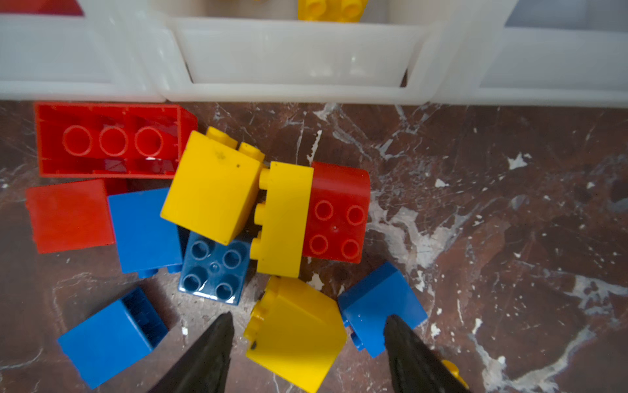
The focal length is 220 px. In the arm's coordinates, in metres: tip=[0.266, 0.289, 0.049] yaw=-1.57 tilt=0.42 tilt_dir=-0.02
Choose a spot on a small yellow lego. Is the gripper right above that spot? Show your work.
Small yellow lego: at (295, 333)
Spot straight below the gripper: (304, 311)
Offset right in the picture ≈ -0.004 m
Offset up in the picture ≈ -0.010 m
Picture right, in the arm's axes = (cos(yaw), sin(yaw)) = (cos(-1.57), sin(-1.57)) = (0.001, -1.000)
Picture up, in the arm's axes = (-sin(yaw), cos(yaw)) = (1.000, 0.001)
Move = offset right × picture right + offset up × picture up = -0.004 × (0.001, -1.000) + (-0.010) × (1.000, 0.001) = (-0.010, 0.004) m
Target = tip + move = (0.266, 0.289) + (-0.010, 0.004) = (0.256, 0.293) m
Distance to move = √((-0.010)² + 0.004²) = 0.011 m
Lined up (within 0.02 m)? 0.011 < 0.02, so yes
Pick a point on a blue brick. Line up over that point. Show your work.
Blue brick: at (214, 264)
Spot straight below the gripper: (304, 311)
Offset right in the picture ≈ -0.045 m
Offset up in the picture ≈ 0.018 m
Picture right, in the arm's axes = (cos(yaw), sin(yaw)) = (cos(-1.57), sin(-1.57)) = (0.001, -1.000)
Picture up, in the arm's axes = (-sin(yaw), cos(yaw)) = (1.000, 0.001)
Move = offset right × picture right + offset up × picture up = -0.045 × (0.001, -1.000) + 0.018 × (1.000, 0.001) = (0.018, 0.045) m
Target = tip + move = (0.266, 0.289) + (0.018, 0.045) = (0.284, 0.334) m
Distance to move = √(0.018² + 0.045²) = 0.048 m
Lined up to begin with (within 0.02 m)? 0.048 ≥ 0.02, so no
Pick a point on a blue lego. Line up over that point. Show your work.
Blue lego: at (121, 334)
Spot straight below the gripper: (304, 311)
Offset right in the picture ≈ -0.096 m
Offset up in the picture ≈ -0.018 m
Picture right, in the arm's axes = (cos(yaw), sin(yaw)) = (cos(-1.57), sin(-1.57)) = (0.001, -1.000)
Picture up, in the arm's axes = (-sin(yaw), cos(yaw)) = (1.000, 0.001)
Move = offset right × picture right + offset up × picture up = -0.096 × (0.001, -1.000) + (-0.018) × (1.000, 0.001) = (-0.018, 0.096) m
Target = tip + move = (0.266, 0.289) + (-0.018, 0.096) = (0.248, 0.385) m
Distance to move = √((-0.018)² + 0.096²) = 0.098 m
Lined up to begin with (within 0.02 m)? 0.098 ≥ 0.02, so no
